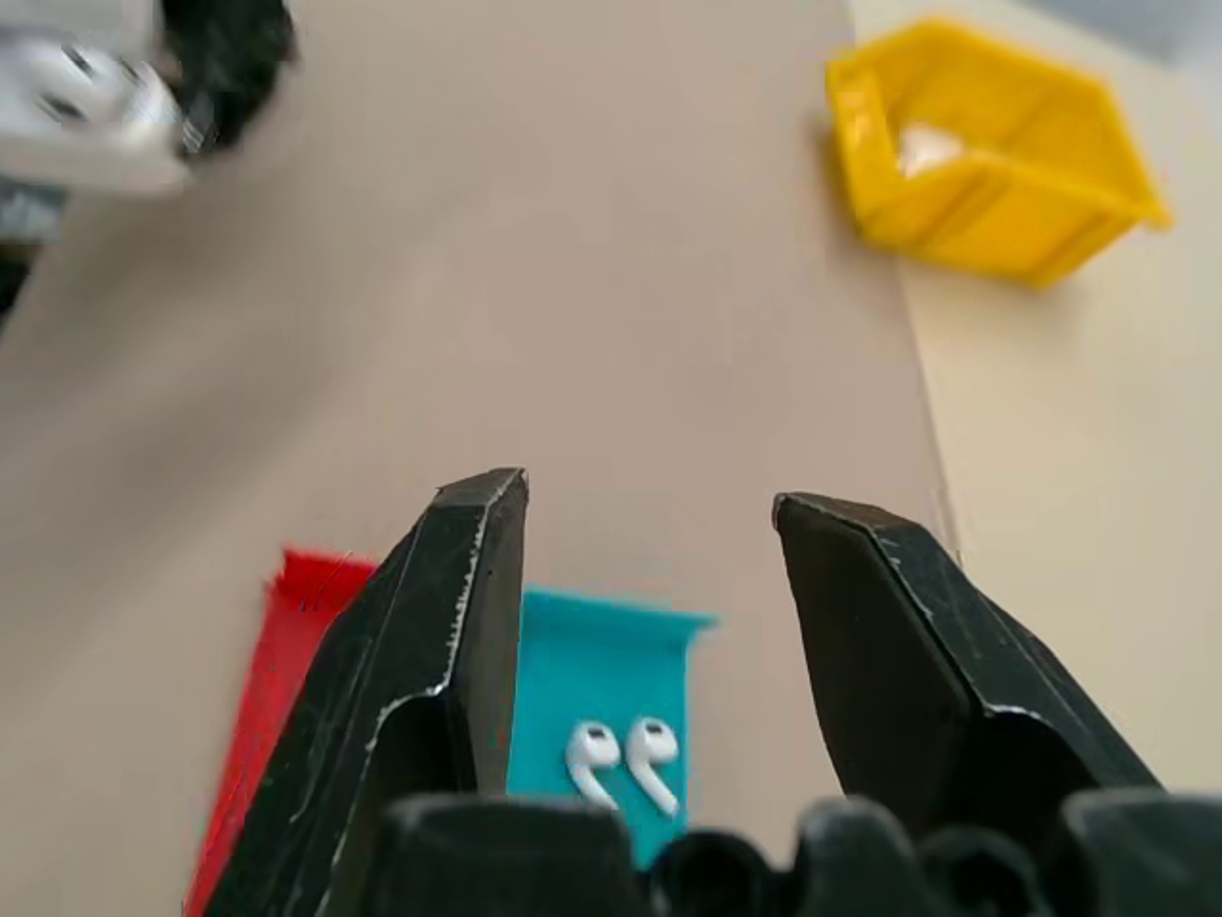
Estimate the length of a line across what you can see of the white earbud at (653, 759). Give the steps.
Physical size ≈ 2.6 cm
Endpoints: (653, 719), (653, 801)
Size in pixels = 801 − 719 = 82 px
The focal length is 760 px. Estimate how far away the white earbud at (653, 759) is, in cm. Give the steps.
Distance = focal length × physical size ÷ size in pixels = 760 × 2.6 ÷ 82 = 24.1 cm
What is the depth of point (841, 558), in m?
0.080
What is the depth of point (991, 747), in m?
0.060
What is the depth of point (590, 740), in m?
0.245
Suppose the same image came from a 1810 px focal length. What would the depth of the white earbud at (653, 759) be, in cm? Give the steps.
Distance = focal length × physical size ÷ size in pixels = 1810 × 2.6 ÷ 82 = 57.4 cm
